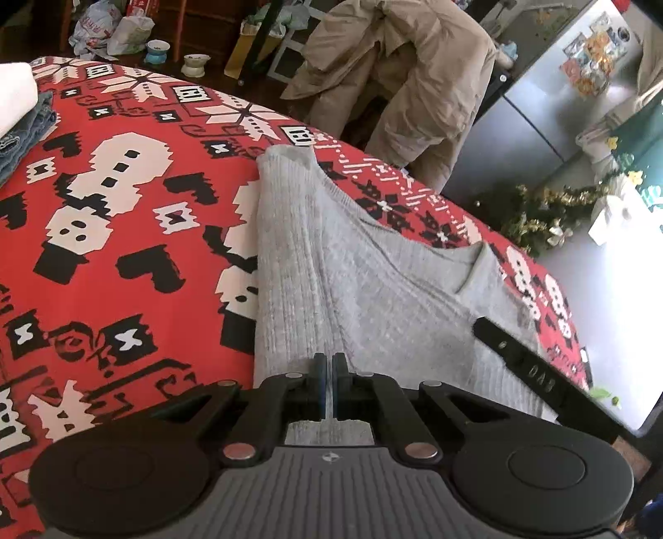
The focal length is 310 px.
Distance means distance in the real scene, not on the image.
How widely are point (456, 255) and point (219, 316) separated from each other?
0.807 ft

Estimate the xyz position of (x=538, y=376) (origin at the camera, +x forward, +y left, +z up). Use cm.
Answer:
(14.5, -12.0, -5.1)

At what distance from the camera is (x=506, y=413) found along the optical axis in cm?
6.9

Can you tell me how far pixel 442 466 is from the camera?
55mm

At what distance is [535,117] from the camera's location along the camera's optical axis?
960mm

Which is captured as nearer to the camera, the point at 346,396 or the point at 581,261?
the point at 346,396

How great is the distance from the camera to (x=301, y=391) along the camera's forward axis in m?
0.10

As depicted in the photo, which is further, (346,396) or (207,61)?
(207,61)

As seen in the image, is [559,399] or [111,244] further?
[111,244]

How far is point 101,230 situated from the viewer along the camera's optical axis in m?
0.15

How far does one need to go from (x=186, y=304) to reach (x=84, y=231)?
0.09m

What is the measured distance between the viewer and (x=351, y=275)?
20.9 cm

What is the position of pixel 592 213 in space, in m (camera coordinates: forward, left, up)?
(0.904, -1.077, 0.312)

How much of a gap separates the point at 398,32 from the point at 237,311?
0.79m

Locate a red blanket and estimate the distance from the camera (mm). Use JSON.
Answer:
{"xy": [124, 231], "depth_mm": 161}

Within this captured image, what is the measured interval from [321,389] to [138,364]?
103 mm

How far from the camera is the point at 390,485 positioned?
0.05 meters

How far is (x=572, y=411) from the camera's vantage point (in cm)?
12.0
